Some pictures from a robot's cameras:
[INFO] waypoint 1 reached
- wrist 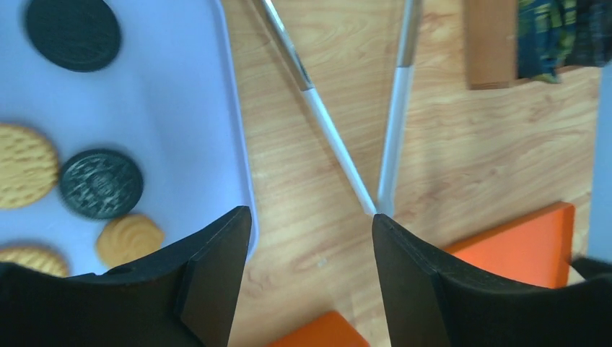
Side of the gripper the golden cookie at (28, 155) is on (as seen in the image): left
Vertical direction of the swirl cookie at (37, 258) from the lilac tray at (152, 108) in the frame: down
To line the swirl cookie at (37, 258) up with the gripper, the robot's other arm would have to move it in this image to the right.
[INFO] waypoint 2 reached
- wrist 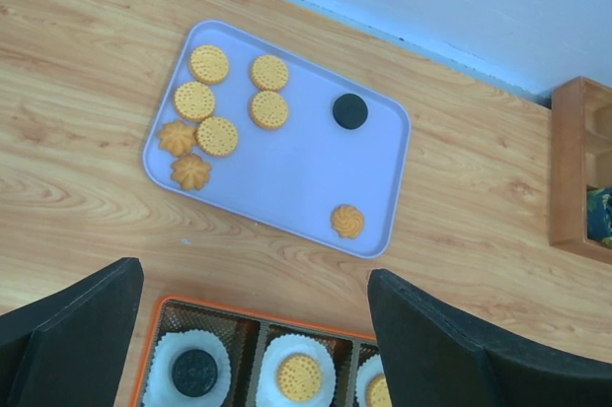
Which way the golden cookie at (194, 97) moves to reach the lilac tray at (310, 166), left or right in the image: right.
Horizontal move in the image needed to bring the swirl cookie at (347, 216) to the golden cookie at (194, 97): left.
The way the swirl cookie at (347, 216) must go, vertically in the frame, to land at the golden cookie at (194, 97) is up.
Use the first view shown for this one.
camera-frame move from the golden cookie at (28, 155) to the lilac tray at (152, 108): 54 mm right, 34 mm up and 33 mm forward
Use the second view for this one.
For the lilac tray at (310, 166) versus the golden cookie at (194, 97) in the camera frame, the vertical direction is down.
